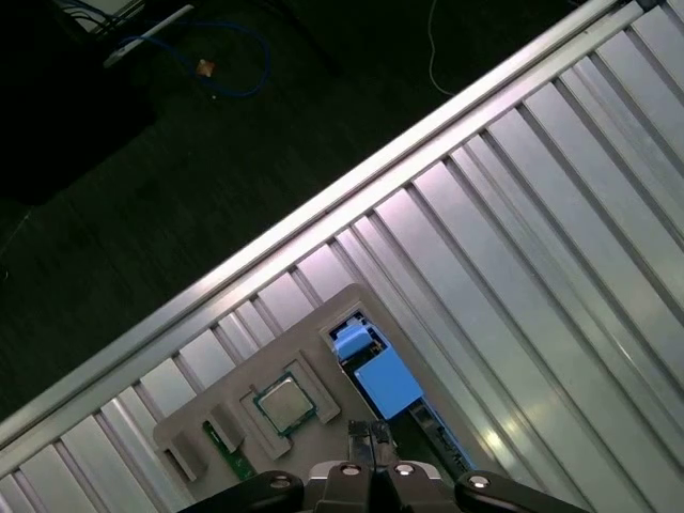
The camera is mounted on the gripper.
How far does point (100, 234) lie from the point of view of this shot? Answer in a sentence. Answer: Along the camera's viewing axis, point (100, 234) is 44.9 inches out.
Guess how far point (127, 483) is from the lens. Answer in a sentence. Answer: Along the camera's viewing axis, point (127, 483) is 13.2 inches out.
Point (606, 486) or point (174, 217), farther from camera? Answer in a sentence. Answer: Between point (606, 486) and point (174, 217), the object deeper in the scene is point (174, 217).
How much is the distance from point (206, 75) to point (606, 486)? Answer in a sentence. Answer: The real-world distance between point (206, 75) and point (606, 486) is approximately 48.9 inches.
Is distance camera to point (121, 373) smaller than 18 inches? Answer: yes
Which has the lower depth value, point (206, 75) or point (570, 406)? Answer in a sentence. Answer: Looking at point (206, 75) and point (570, 406), the camera sits closer to point (570, 406).
